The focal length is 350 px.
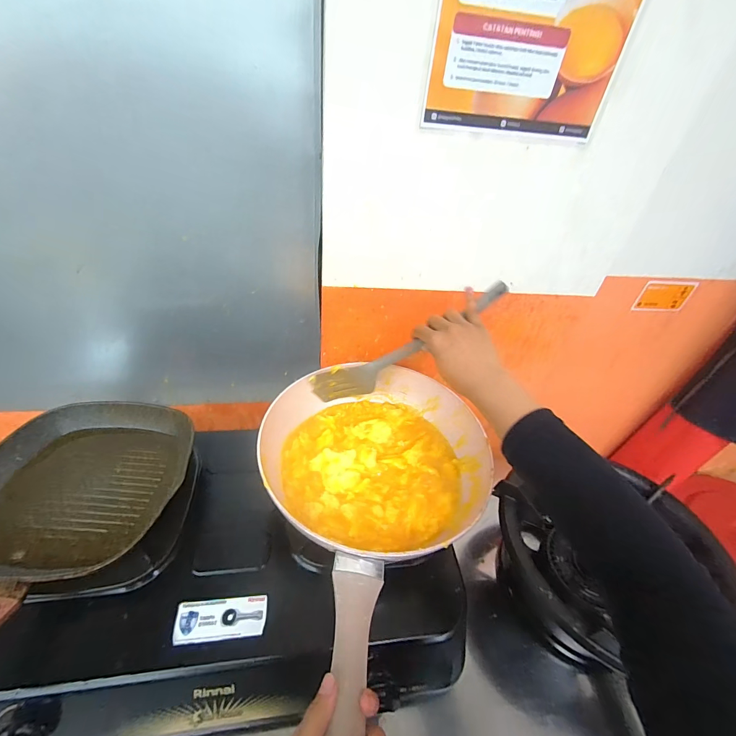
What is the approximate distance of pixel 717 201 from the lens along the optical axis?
0.742 m

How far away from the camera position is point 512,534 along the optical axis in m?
0.473

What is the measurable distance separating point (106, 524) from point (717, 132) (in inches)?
50.15

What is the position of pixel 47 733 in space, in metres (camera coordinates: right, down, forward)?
(-0.321, 0.366, 0.354)

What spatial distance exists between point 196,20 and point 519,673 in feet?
3.010

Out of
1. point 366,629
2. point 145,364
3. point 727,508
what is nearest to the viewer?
point 366,629

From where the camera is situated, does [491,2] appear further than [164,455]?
No

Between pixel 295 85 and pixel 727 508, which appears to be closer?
pixel 295 85

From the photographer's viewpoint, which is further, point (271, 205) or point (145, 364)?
point (145, 364)

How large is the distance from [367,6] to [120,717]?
759 millimetres

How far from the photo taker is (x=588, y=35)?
0.366m

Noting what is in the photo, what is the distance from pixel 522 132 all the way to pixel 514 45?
83 mm

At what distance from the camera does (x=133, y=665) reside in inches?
14.75

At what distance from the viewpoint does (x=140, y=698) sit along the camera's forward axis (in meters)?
0.375

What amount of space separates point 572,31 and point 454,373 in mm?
375

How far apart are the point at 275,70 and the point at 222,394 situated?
55.0 centimetres

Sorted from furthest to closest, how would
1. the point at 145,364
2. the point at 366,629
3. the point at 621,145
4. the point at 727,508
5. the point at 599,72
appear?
the point at 727,508
the point at 145,364
the point at 621,145
the point at 599,72
the point at 366,629

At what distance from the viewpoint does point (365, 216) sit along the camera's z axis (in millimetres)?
464

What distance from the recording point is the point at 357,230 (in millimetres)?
473

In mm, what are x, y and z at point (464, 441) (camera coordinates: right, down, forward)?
(145, 110, 529)

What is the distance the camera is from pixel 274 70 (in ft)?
1.389

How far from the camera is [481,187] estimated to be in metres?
0.462

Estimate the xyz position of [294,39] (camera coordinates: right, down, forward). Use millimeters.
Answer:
(-84, -378, 406)
